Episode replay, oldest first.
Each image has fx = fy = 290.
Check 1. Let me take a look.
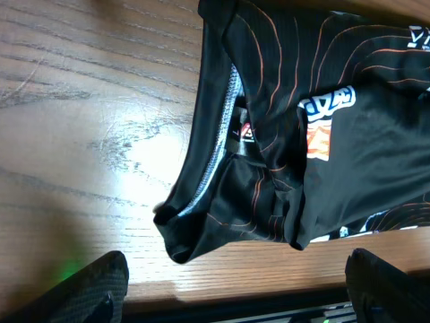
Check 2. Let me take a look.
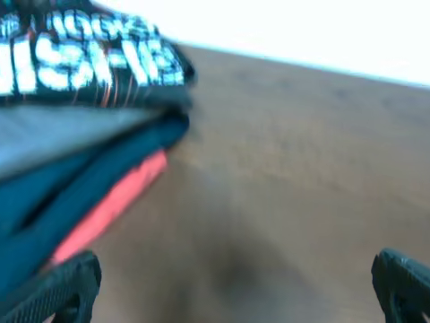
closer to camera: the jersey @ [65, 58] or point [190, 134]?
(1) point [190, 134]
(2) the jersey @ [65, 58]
(2) the jersey @ [65, 58]
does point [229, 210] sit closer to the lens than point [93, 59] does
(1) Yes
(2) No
(2) No
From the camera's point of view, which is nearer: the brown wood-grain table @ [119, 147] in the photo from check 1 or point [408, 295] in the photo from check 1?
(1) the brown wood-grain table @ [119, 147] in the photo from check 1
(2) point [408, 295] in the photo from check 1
(2) point [408, 295] in the photo from check 1
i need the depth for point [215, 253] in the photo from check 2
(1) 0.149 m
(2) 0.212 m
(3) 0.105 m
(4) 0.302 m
(4) 0.302 m
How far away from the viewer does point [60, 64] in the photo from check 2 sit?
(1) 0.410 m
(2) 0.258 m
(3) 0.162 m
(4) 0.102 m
(2) 0.258 m
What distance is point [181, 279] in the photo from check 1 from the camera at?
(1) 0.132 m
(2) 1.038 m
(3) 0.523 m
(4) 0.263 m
(4) 0.263 m
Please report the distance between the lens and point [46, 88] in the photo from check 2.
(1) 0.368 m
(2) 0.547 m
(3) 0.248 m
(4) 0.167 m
(3) 0.248 m
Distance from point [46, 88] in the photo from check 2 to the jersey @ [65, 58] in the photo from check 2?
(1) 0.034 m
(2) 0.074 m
(1) 0.034 m
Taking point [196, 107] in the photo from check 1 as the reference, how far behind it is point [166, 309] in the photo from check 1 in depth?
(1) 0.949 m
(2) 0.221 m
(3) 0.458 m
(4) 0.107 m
(4) 0.107 m
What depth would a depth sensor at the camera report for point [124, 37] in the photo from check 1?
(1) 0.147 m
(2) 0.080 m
(1) 0.147 m
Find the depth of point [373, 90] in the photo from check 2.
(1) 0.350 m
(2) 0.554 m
(2) 0.554 m
